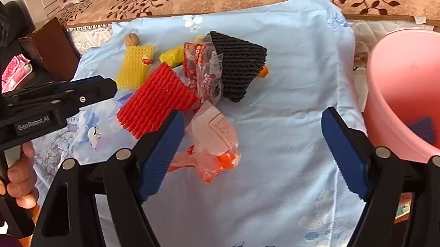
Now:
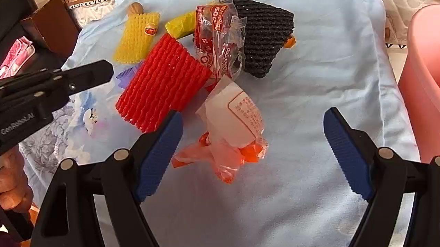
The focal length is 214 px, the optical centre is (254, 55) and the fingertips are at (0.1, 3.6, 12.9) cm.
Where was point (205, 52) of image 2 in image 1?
[192, 80]
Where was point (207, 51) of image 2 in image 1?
[194, 80]
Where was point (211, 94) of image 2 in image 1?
[196, 115]
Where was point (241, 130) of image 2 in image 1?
[219, 142]
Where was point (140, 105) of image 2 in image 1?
[140, 120]
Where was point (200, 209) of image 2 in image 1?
[187, 205]
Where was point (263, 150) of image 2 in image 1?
[236, 158]
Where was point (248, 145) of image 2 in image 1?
[223, 154]
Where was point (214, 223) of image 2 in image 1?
[198, 217]
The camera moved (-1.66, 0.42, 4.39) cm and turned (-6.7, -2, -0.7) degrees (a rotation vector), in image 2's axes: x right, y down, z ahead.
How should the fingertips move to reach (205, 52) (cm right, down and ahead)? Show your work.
Same point in image 1: (192, 80)
Lens distortion: small
With the camera's turn undone = (192, 80) rotated by (6.7, 2, 0.7) degrees = (200, 54)
Shift in x = 200 − 205 = -5 px, too small to triangulate
Depth ≈ 19.5 cm
Right of the camera = (x − centre x) × depth ÷ focal length = (205 − 254) × 19.5 ÷ 214 = -4.5 cm
Down from the camera = (y − centre y) × depth ÷ focal length = (52 − 55) × 19.5 ÷ 214 = -0.3 cm
Offset = (right, down, depth) − fingertips = (-4.5, -0.3, 19.5) − (0.1, 3.6, 12.9) = (-4.6, -3.9, 6.6) cm
Between the fingers? no
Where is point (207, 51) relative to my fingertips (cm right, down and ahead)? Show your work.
Same point in image 1: (194, 80)
Lens distortion: small
With the camera's turn undone = (194, 80) rotated by (6.7, 2, 0.7) degrees = (202, 54)
Shift in x = 202 − 207 = -5 px, too small to triangulate
Depth ≈ 19.3 cm
Right of the camera = (x − centre x) × depth ÷ focal length = (207 − 254) × 19.3 ÷ 214 = -4.2 cm
Down from the camera = (y − centre y) × depth ÷ focal length = (51 − 55) × 19.3 ÷ 214 = -0.4 cm
Offset = (right, down, depth) − fingertips = (-4.2, -0.4, 19.3) − (0.1, 3.6, 12.9) = (-4.3, -4.0, 6.4) cm
Between the fingers? no
